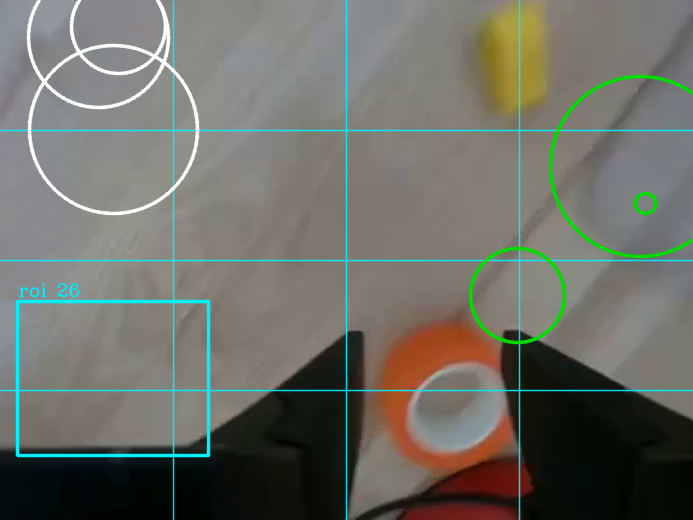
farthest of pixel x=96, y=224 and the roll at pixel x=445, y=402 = The roll at pixel x=445, y=402
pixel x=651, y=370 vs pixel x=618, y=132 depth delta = 3 centimeters
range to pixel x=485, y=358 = 19 centimeters
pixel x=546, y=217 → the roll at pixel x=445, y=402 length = 10 centimeters
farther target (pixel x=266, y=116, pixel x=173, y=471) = Pixel x=266, y=116
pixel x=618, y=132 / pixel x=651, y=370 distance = 13 centimeters
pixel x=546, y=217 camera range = 21 centimeters
